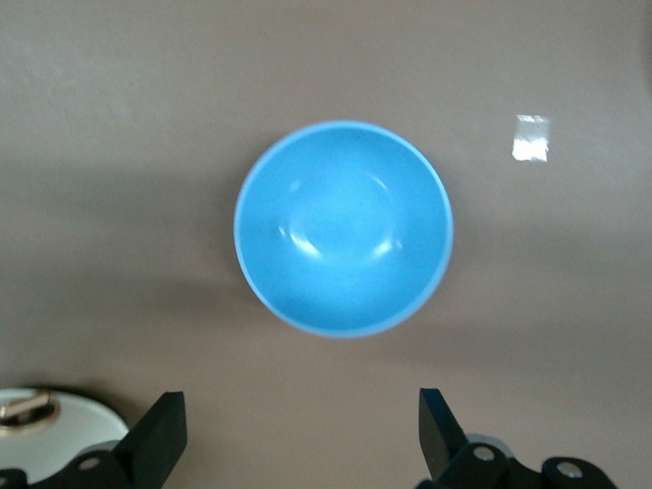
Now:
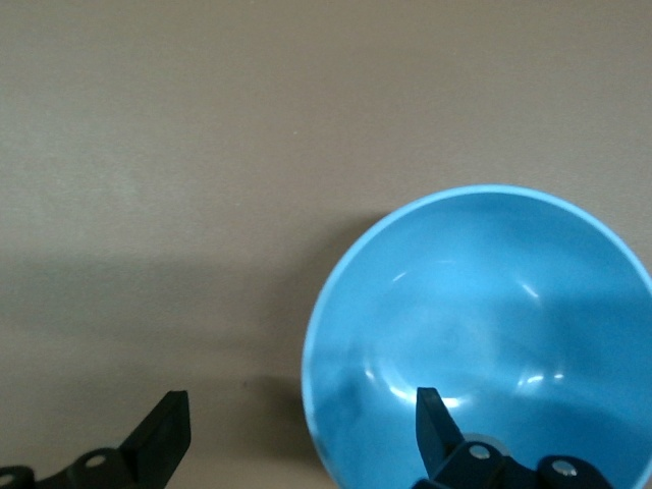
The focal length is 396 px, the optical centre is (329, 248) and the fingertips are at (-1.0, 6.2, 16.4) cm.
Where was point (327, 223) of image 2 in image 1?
[259, 139]
